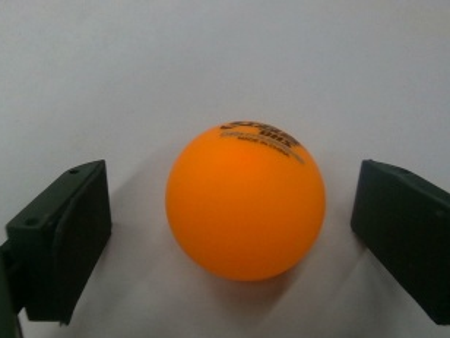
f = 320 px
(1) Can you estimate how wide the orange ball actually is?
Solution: 38 mm
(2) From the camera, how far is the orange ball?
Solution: 69 mm
